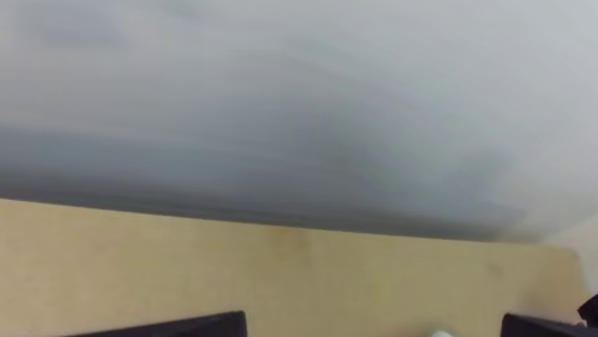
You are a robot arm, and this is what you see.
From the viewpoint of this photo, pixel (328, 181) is 24 in away.
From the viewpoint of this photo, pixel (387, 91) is 18 in away.
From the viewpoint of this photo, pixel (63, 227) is 12 in away.
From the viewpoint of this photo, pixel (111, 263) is 12 in away.
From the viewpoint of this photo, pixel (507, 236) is 37 in away.
